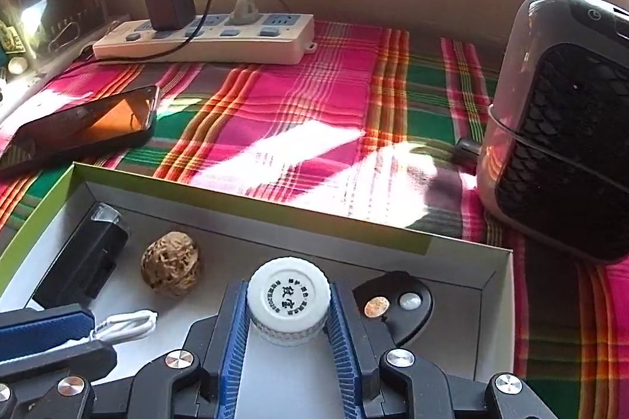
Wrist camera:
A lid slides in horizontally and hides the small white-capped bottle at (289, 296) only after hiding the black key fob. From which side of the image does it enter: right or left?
right
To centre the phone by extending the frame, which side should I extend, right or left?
left
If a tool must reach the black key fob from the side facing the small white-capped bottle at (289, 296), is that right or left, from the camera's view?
left
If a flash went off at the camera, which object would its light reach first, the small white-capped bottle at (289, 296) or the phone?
the small white-capped bottle
